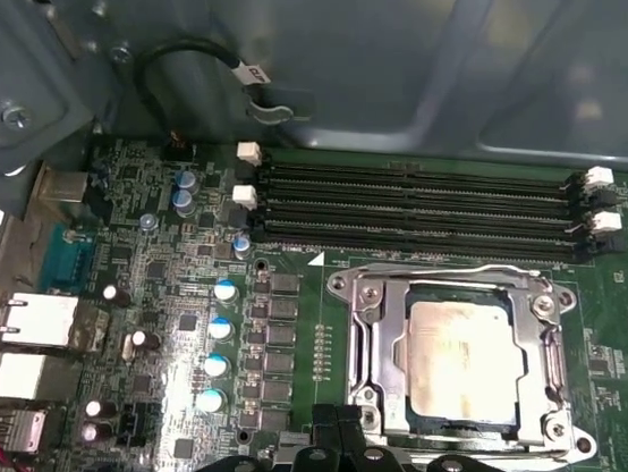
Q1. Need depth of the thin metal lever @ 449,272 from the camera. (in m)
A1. 0.186m

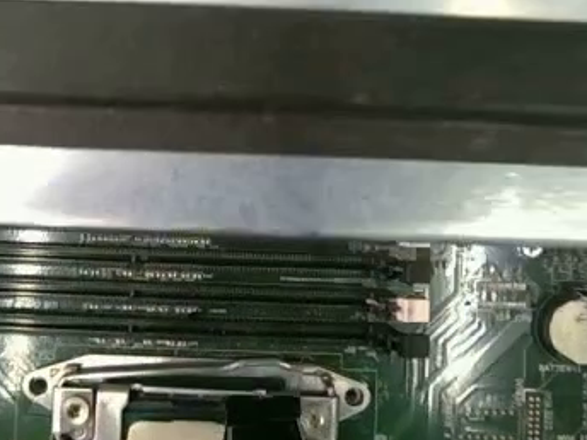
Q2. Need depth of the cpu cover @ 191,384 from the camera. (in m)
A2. 0.200m

